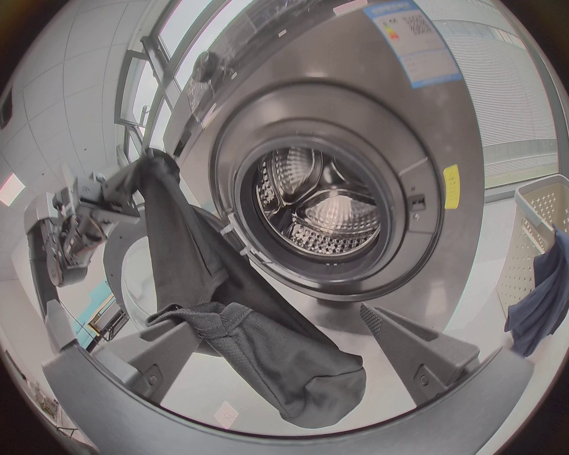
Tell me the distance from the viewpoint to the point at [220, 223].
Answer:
around 37.2 cm
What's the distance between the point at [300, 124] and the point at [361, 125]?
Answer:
around 7.8 cm
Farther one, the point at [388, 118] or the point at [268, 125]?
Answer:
the point at [268, 125]
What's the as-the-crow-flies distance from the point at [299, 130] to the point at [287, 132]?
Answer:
around 1.9 cm
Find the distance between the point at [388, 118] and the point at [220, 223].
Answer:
around 38.6 cm
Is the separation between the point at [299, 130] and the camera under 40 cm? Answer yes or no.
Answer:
yes
